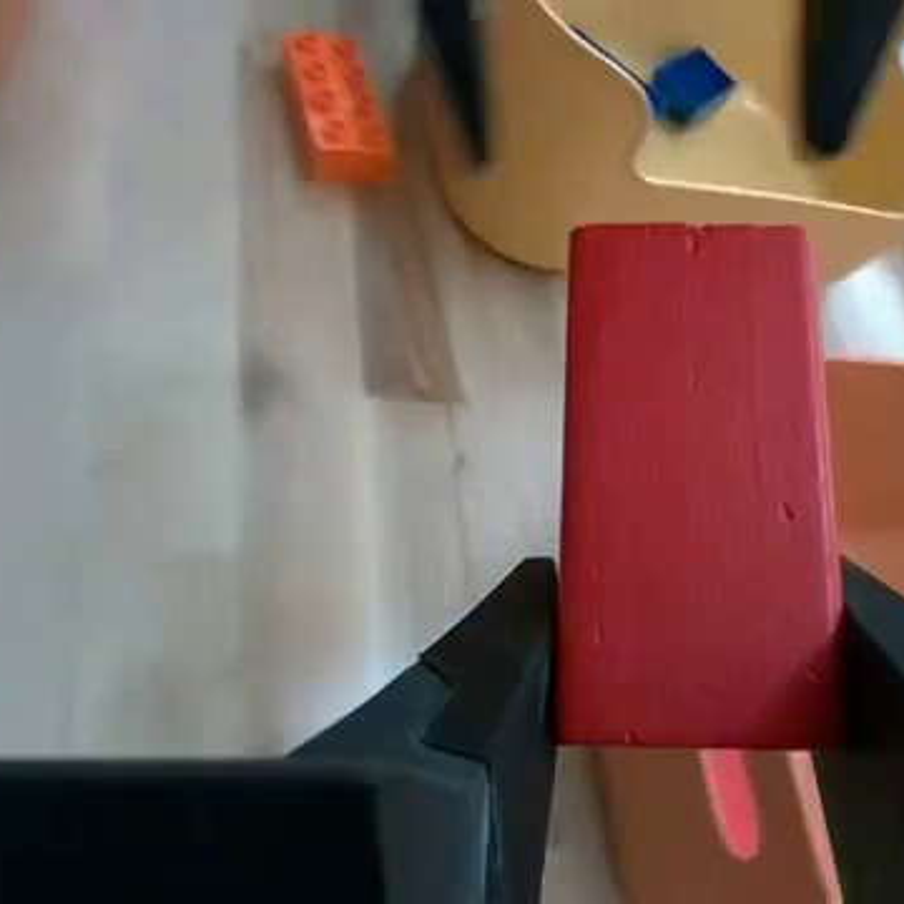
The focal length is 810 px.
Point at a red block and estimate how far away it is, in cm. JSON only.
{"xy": [684, 478], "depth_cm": 8.9}
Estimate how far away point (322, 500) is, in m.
0.28
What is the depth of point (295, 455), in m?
0.28
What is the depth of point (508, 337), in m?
0.34
